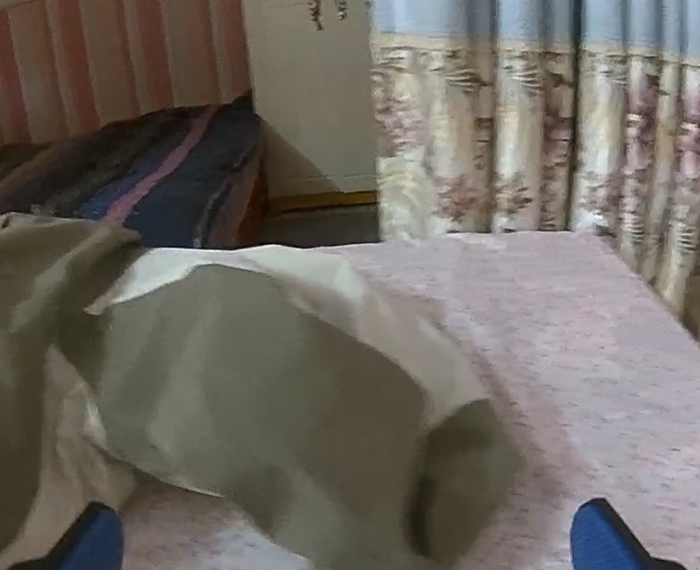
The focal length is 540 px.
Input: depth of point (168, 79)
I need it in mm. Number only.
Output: 3038
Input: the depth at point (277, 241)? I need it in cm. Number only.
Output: 250
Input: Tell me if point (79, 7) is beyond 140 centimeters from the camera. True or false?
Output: True
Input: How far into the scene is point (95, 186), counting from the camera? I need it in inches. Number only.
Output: 70
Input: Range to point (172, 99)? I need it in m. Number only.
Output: 3.10
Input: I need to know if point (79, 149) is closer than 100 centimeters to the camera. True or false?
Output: False
